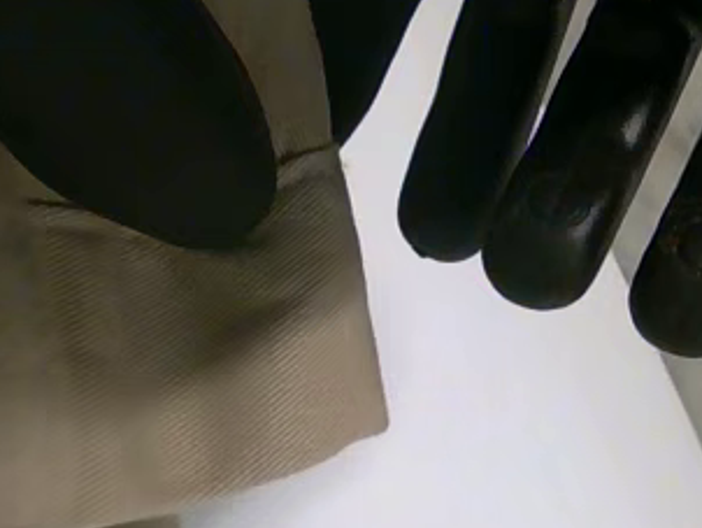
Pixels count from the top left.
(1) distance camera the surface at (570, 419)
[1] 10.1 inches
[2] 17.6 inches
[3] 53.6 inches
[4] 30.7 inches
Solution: [2] 17.6 inches
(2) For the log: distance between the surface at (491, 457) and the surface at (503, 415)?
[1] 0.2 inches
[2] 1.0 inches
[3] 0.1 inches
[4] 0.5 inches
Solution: [2] 1.0 inches
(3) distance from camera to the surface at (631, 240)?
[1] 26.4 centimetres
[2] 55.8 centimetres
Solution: [2] 55.8 centimetres
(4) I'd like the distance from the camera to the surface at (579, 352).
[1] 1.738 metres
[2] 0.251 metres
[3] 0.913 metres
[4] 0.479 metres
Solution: [4] 0.479 metres
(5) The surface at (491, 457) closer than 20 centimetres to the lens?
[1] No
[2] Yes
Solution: [1] No
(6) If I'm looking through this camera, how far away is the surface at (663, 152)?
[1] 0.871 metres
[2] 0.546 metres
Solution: [2] 0.546 metres
